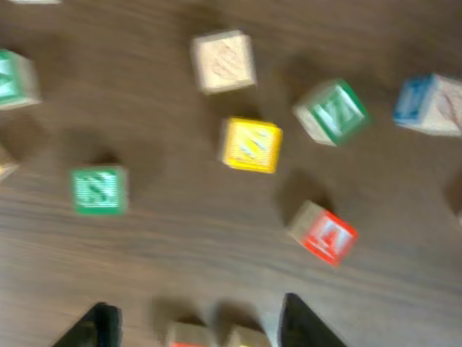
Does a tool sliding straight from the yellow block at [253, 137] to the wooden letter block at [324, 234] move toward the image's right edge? yes
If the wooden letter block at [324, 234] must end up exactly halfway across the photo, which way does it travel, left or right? left
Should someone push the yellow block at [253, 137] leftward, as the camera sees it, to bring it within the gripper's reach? yes
